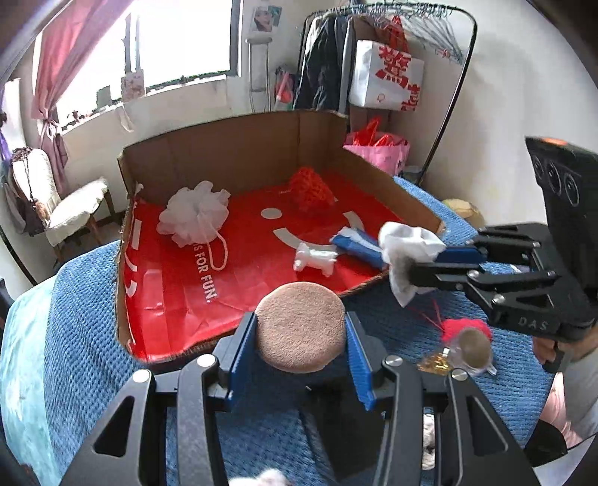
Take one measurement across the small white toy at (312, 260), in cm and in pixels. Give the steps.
Real span ≈ 4.4 cm
Opposite edges: (295, 255), (333, 266)
Apparent span = √((333 - 295)² + (266 - 255)²) = 40 px
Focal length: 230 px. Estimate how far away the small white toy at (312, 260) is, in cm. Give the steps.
Depth = focal length × real span / apparent span = 230 × 4.4 / 40 = 25.3 cm
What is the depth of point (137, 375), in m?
0.061
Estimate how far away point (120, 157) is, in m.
0.215
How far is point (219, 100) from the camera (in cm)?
130.2
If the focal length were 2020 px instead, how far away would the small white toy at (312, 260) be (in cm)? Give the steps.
Depth = focal length × real span / apparent span = 2020 × 4.4 / 40 = 222.2 cm
